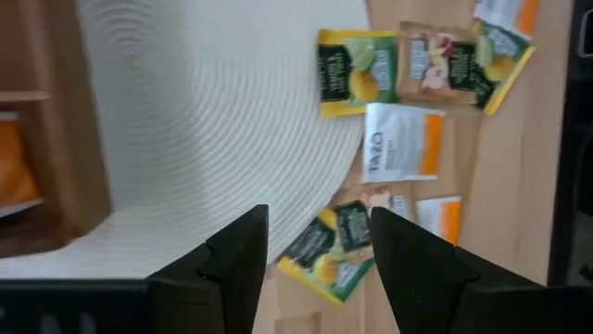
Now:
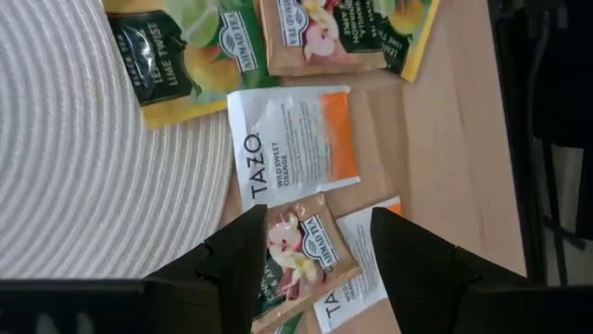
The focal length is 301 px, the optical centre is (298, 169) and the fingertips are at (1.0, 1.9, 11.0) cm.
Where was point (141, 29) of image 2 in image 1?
[333, 55]
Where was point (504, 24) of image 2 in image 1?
[578, 85]
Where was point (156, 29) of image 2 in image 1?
[341, 56]
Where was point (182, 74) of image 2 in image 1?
[347, 86]
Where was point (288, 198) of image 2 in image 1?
[389, 178]
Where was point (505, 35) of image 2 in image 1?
[577, 93]
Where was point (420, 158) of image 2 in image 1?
[483, 172]
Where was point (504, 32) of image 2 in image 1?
[577, 91]
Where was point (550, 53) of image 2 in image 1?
out of view
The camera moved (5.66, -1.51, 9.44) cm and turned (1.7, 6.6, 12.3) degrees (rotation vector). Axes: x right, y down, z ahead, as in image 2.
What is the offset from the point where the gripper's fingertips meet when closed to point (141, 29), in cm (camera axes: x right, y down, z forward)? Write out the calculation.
Match in image 1: (333, 55)
Lens distortion: small
Without the rotation = (333, 55) rotated by (-1.7, -6.6, -12.3) degrees = (274, 64)
Disparity in x = 274 - 141 = 133 px
Pixels from centre = 274 - 298 = -24 px
Depth = (focal length * move right - pixels from centre * move ahead) / disparity = (301 * 5.66 - (-24) * 9.44) / 133 = (1703.66 - (-226.56)) / 133 = 1930.22 / 133 = 14.5 cm
Right of the camera = (x - centre x) * depth / focal length = (141 - 298) * 14.5 / 301 = -7.6 cm
Down from the camera = (y - centre y) * depth / focal length = (29 - 169) * 14.5 / 301 = -6.7 cm
From the fingertips = (right, down, depth) - fingertips = (-7.6, -6.7, 14.5) - (1.0, 1.9, 11.0) = (-8.6, -8.6, 3.5) cm
Is that point where the fingertips would close? no
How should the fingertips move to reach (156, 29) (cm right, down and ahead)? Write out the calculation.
Match in image 1: (341, 56)
Lens distortion: small
Without the rotation = (341, 56) rotated by (-1.7, -6.6, -12.3) degrees = (282, 64)
Disparity in x = 282 - 156 = 126 px
Pixels from centre = 282 - 298 = -16 px
Depth = (focal length * move right - pixels from centre * move ahead) / disparity = (301 * 5.66 - (-16) * 9.44) / 126 = (1703.66 - (-151.04)) / 126 = 1854.7 / 126 = 14.7 cm
Right of the camera = (x - centre x) * depth / focal length = (156 - 298) * 14.7 / 301 = -6.9 cm
Down from the camera = (y - centre y) * depth / focal length = (29 - 169) * 14.7 / 301 = -6.8 cm
From the fingertips = (right, down, depth) - fingertips = (-6.9, -6.8, 14.7) - (1.0, 1.9, 11.0) = (-7.9, -8.7, 3.7) cm
Is that point where the fingertips would close? no
